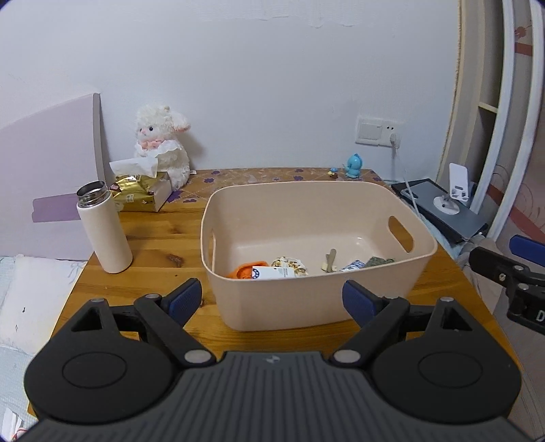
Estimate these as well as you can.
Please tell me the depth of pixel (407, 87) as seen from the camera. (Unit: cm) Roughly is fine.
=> 64
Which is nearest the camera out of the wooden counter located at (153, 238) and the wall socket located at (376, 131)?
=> wooden counter
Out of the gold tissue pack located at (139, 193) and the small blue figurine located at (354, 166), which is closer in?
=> gold tissue pack
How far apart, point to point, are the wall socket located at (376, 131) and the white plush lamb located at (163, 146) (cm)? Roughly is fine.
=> 62
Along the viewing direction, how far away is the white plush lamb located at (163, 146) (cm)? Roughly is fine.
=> 57
